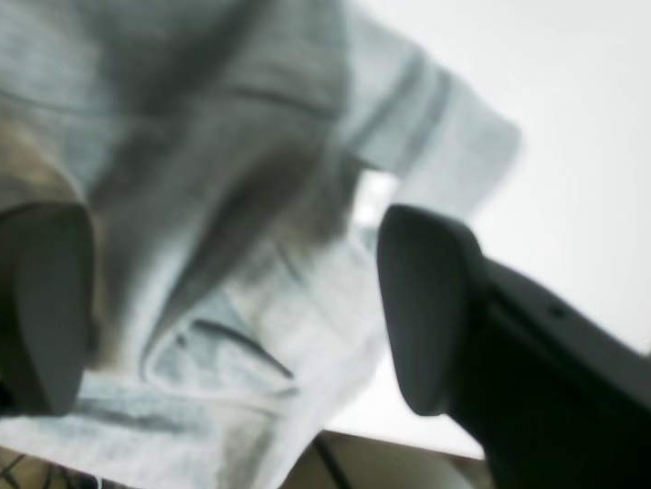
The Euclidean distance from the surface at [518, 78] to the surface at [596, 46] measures 33 mm.
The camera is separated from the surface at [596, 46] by 202 mm.
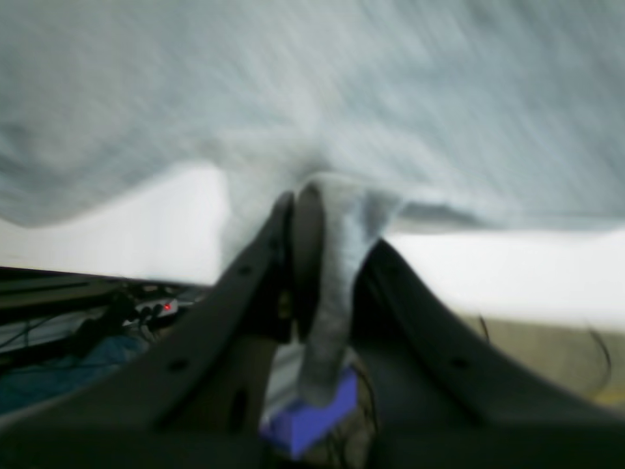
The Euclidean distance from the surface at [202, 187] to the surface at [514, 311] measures 184 mm.
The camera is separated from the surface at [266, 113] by 191 mm.
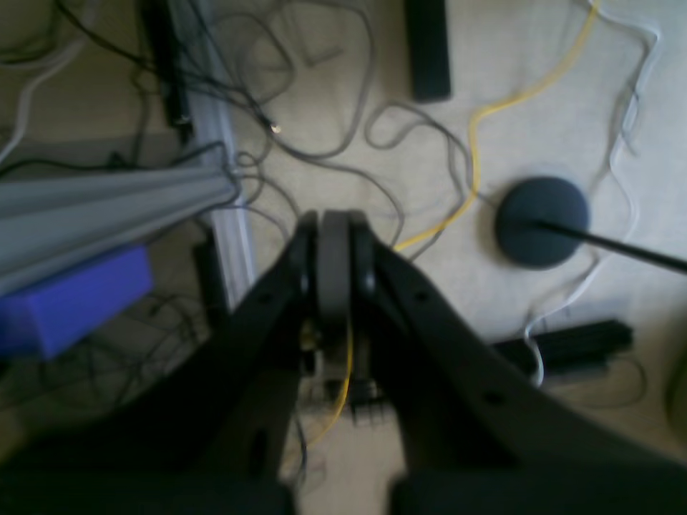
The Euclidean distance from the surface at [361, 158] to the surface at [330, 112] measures 53 mm.
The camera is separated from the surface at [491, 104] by 378 mm.
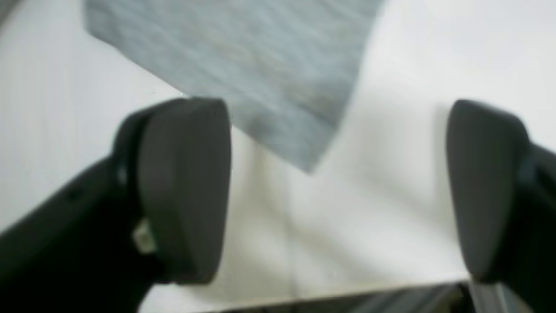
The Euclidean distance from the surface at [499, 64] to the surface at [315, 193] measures 88 mm.
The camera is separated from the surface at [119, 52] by 272 mm.
